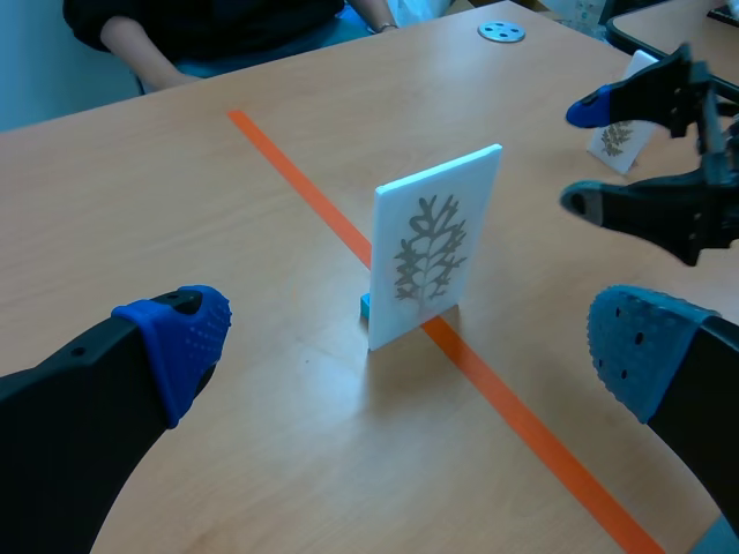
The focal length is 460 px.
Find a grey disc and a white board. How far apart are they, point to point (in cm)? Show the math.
Grey disc: pixel (501, 31), depth ≈ 74.3 cm
White board: pixel (430, 212), depth ≈ 27.7 cm
Difference across the image ≈ 41.6 cm
Depth difference = 74.3 − 27.7 = 46.6 cm
Total distance = √(difference across the image² + depth difference²) = √(41.6² + 46.6²) = 62.5 cm
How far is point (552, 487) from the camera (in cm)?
29.3
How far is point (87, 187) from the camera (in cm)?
45.9
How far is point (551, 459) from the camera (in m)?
0.304
